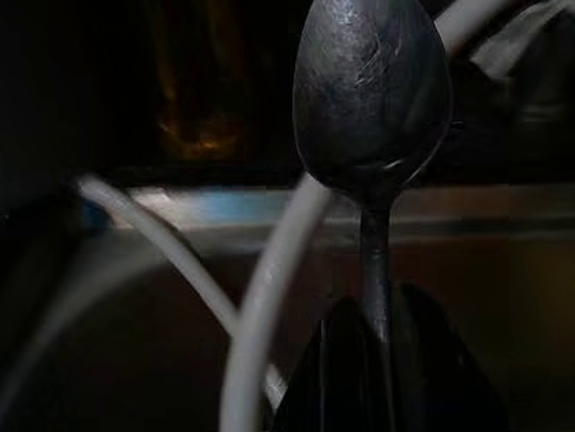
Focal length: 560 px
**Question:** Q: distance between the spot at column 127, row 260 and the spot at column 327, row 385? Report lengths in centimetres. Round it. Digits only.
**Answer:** 20

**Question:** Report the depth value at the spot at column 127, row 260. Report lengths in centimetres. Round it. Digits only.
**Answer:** 26

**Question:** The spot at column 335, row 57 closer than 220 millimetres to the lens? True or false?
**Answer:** True.

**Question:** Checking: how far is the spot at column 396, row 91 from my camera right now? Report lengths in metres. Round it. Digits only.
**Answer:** 0.11

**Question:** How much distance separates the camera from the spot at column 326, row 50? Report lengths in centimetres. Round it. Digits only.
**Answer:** 11

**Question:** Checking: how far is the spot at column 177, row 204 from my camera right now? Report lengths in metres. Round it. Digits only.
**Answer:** 0.27

